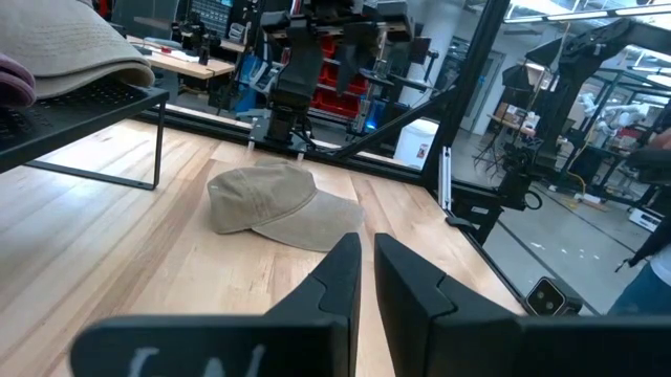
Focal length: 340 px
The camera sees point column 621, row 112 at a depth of 428 centimeters.
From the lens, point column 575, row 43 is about 79 centimeters away.
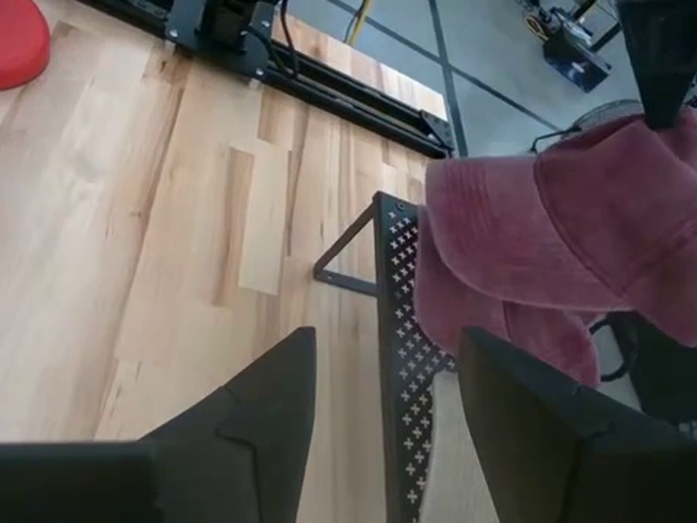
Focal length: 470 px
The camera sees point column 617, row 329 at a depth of 232 centimeters.
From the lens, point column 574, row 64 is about 398 centimeters away.
